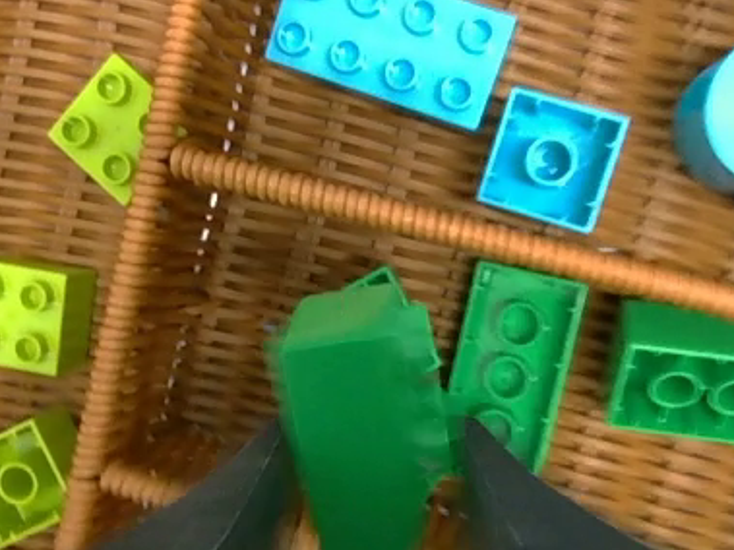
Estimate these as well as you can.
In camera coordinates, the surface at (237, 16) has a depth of 0.214 meters.
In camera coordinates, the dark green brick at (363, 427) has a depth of 0.128 meters.
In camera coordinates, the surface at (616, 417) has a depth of 0.209 meters.
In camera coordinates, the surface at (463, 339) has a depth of 0.210 meters.
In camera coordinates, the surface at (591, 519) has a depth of 0.089 meters.
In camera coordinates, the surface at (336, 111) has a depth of 0.233 meters.
